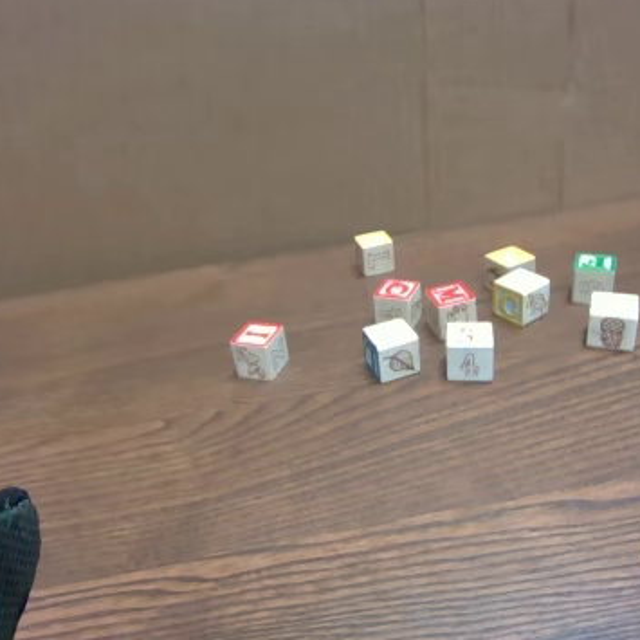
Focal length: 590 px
How far forward is the pale block near [615, 307], measured from the fingertips along where the gripper points?
(A) 17.0 centimetres
(B) 28.9 centimetres
(C) 10.0 centimetres
(D) 49.3 centimetres
B
Where does the pale block near [615, 307] sit laterally compared with the fingertips?
(A) 19.0 centimetres left
(B) 19.0 centimetres right
B
